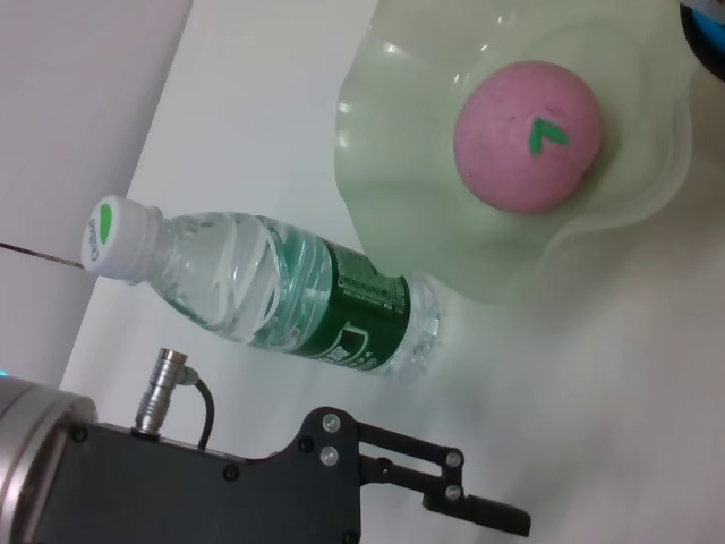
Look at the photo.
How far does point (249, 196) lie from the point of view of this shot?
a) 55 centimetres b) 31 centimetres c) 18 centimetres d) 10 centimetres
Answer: a
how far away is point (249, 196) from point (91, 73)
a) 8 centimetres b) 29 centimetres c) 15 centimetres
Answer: b
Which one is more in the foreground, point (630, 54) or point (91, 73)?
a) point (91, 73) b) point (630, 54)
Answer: b
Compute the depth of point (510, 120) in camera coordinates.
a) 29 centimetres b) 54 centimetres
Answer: a
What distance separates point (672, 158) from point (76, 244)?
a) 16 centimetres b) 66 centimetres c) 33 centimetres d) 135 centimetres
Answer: b
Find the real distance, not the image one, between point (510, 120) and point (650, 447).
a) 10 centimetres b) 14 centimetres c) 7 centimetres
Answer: b
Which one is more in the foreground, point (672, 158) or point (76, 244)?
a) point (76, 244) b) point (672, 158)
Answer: b
